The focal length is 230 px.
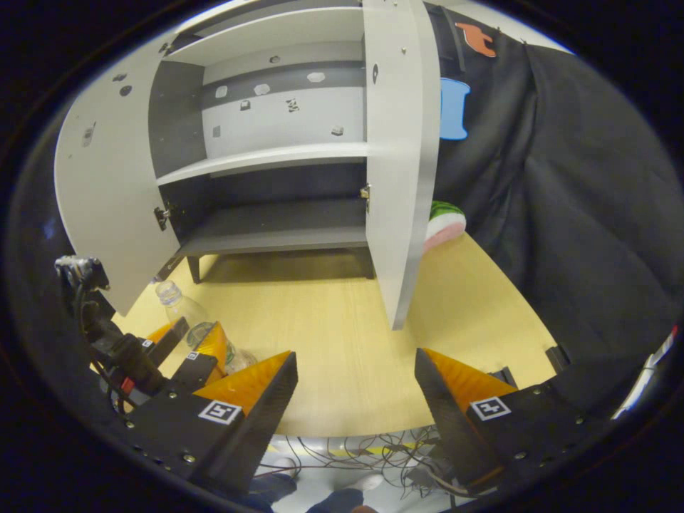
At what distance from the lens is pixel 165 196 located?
0.40m

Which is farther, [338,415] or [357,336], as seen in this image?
[357,336]

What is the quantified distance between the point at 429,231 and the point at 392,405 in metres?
0.46

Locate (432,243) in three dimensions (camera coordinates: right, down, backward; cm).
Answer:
(24.3, -4.1, -58.0)

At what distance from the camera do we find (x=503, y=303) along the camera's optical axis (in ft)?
1.42

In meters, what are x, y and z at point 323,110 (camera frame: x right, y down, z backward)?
(-0.058, -0.476, -0.527)

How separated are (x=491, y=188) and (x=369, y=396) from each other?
2.949ft

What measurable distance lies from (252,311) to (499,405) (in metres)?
0.51

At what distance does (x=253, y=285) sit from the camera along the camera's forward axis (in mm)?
555

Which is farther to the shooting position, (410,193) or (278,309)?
(278,309)

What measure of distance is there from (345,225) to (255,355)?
382 mm

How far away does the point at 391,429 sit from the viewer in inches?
9.77

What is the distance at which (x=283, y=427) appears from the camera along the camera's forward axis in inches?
10.18

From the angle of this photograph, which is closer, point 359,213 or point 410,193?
point 410,193

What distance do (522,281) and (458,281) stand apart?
628 millimetres

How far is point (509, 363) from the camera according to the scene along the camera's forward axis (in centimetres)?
30.6

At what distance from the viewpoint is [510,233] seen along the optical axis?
81.3cm

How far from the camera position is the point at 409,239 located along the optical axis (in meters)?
0.19

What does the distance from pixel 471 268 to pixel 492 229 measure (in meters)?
0.48

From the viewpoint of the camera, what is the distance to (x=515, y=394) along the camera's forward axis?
0.192 feet

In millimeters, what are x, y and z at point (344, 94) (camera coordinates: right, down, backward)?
(0, -533, -498)

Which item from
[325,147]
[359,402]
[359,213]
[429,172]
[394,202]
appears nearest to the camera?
[429,172]

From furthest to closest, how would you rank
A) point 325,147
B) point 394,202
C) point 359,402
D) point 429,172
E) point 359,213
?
point 359,213 > point 325,147 > point 359,402 > point 394,202 > point 429,172
